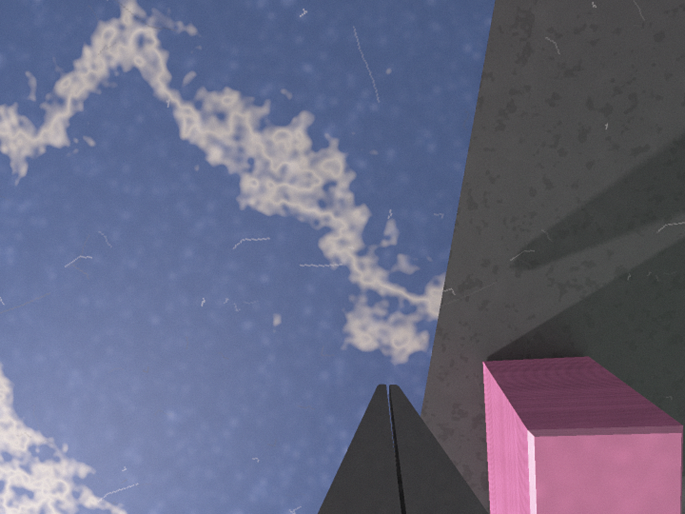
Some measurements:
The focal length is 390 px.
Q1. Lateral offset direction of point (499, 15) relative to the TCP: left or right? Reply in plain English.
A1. The side of the gripper that point (499, 15) is on is the right.

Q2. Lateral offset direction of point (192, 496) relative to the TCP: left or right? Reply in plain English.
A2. The side of the gripper that point (192, 496) is on is the left.

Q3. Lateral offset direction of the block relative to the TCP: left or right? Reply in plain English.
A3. The side of the gripper that the block is on is the right.

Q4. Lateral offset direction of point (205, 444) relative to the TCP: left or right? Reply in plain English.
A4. The side of the gripper that point (205, 444) is on is the left.

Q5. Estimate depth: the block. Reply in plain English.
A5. The range from the camera to the block is 91 mm.

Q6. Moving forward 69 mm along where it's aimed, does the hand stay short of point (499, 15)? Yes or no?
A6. No

